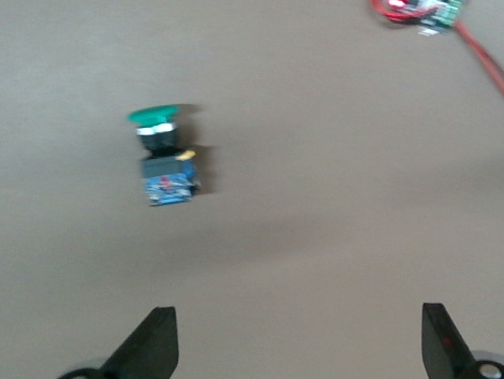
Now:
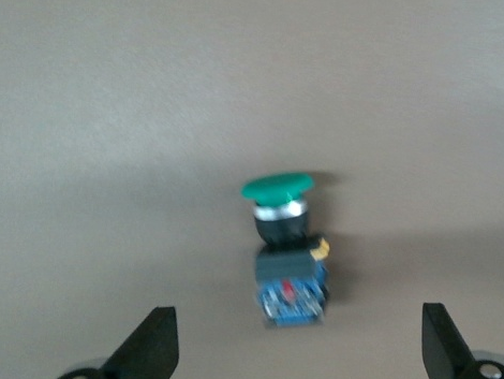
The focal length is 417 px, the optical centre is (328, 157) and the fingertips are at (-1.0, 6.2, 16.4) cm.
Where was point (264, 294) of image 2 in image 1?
[147, 184]
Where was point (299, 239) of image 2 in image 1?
[171, 148]
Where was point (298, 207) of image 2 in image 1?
[169, 126]
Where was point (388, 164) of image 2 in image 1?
[232, 97]
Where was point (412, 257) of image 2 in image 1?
[252, 159]
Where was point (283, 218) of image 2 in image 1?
[158, 133]
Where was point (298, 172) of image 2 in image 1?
[170, 104]
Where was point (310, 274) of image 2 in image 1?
[180, 171]
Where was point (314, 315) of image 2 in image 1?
[184, 196]
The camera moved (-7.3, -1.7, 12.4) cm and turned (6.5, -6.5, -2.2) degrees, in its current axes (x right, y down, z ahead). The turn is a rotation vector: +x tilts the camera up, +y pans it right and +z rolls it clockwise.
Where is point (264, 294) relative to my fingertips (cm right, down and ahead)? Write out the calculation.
Match in image 1: (147, 184)
Lens distortion: small
Corrected for the turn = (147, 184) rotated by (-6.5, 6.5, 2.2) degrees = (197, 224)
Disparity in y = 224 - 294 = -70 px
Pixels from centre = 224 - 157 = 67 px
Depth = (focal length · move down - pixels from centre · move ahead) / disparity = (417 · (-1.7) - 67 · 12.4) / (-70) = (-708.9 - 830.8) / (-70) = -1539.7 / (-70) = 22.0 cm
Right of the camera = (x - centre x) · depth / focal length = (264 - 328) · 22.0 / 417 = -3.4 cm
Down from the camera = (y - centre y) · depth / focal length = (294 - 157) · 22.0 / 417 = 7.2 cm
Offset = (right, down, depth) - fingertips = (-3.4, 7.2, 22.0) - (-1.0, 6.2, 16.4) = (-2.4, 1.0, 5.6) cm
Would the fingertips close on that exact spot? no
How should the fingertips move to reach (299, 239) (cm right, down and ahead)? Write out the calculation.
Match in image 1: (171, 148)
Lens distortion: small
Corrected for the turn = (171, 148) rotated by (-6.5, 6.5, 2.2) degrees = (222, 190)
Disparity in x = 222 - 299 = -77 px
Pixels from centre = 222 - 328 = -106 px
Depth = (focal length · move right - pixels from centre · move ahead) / disparity = (417 · (-7.3) - (-106) · 12.4) / (-77) = (-3044.1 - (-1314.4)) / (-77) = -1729.7 / (-77) = 22.5 cm
Right of the camera = (x - centre x) · depth / focal length = (299 - 328) · 22.5 / 417 = -1.6 cm
Down from the camera = (y - centre y) · depth / focal length = (239 - 157) · 22.5 / 417 = 4.4 cm
Offset = (right, down, depth) - fingertips = (-1.6, 4.4, 22.5) - (-1.0, 6.2, 16.4) = (-0.6, -1.8, 6.1) cm
Would the fingertips close on that exact spot? no
